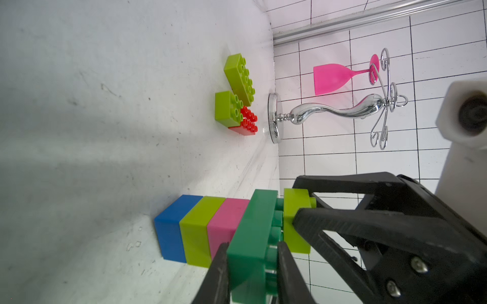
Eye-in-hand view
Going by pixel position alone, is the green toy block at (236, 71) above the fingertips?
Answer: Yes.
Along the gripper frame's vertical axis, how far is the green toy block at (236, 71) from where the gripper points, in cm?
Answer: The gripper should go 7.6 cm up.
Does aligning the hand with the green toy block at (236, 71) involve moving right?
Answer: no
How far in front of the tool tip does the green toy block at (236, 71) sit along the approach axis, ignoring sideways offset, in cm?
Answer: 18.4 cm more.
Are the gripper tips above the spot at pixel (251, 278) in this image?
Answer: Yes.
